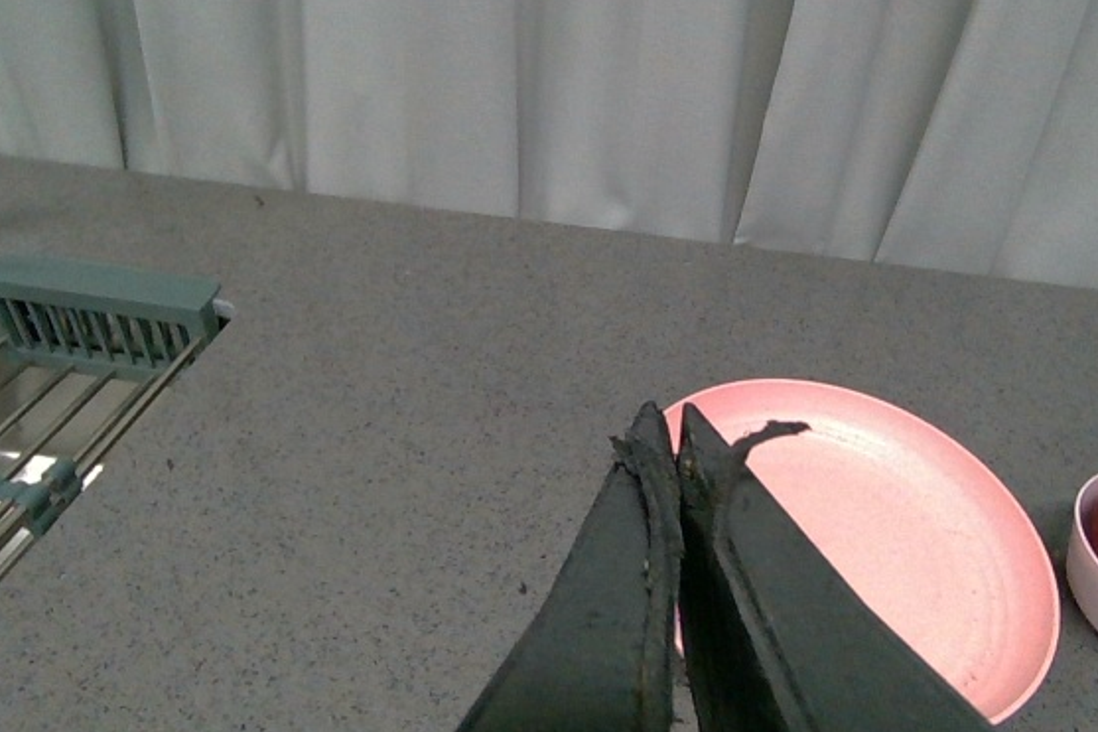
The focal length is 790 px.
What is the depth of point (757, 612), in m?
0.067
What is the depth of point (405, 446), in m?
0.484
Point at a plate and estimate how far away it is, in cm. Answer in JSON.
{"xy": [903, 510], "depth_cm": 45.7}
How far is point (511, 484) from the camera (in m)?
0.463
